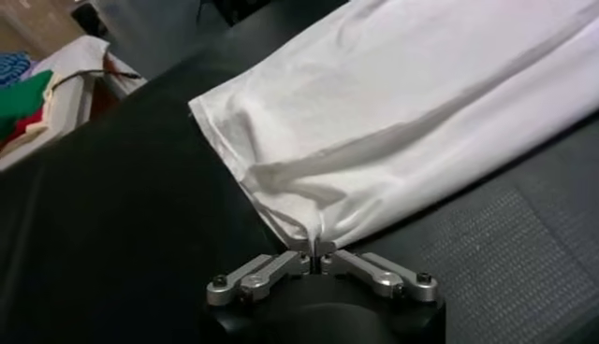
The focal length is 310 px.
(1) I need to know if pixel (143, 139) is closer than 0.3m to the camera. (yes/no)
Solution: No.
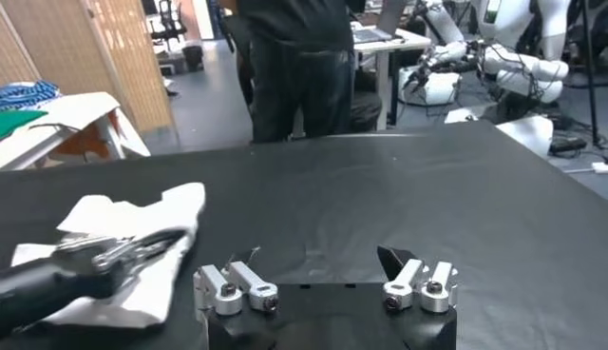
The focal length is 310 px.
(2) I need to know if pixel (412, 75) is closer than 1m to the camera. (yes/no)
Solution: No.
